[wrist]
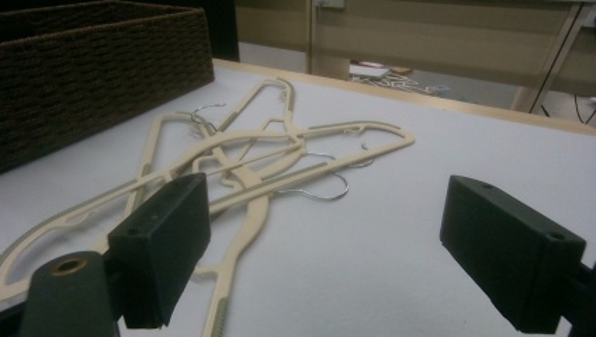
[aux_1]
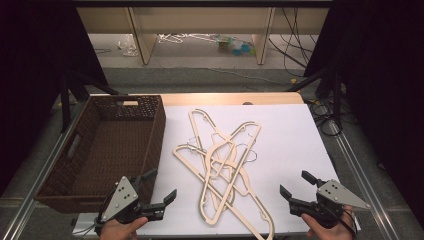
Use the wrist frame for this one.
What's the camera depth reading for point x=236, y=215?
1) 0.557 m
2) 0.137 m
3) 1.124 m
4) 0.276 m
4
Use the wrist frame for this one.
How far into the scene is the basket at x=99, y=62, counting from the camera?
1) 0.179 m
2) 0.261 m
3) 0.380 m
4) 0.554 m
3
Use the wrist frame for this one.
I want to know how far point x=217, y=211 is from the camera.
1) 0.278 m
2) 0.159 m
1
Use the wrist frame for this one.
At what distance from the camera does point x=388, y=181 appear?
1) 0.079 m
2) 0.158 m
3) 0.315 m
3
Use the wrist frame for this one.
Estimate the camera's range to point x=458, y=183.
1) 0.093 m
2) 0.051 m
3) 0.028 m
1
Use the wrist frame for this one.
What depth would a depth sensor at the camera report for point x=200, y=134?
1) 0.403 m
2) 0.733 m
1
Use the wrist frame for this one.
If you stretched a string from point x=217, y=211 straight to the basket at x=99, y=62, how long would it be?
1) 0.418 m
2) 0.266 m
2
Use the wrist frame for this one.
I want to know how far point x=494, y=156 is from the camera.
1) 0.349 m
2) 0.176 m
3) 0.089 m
1
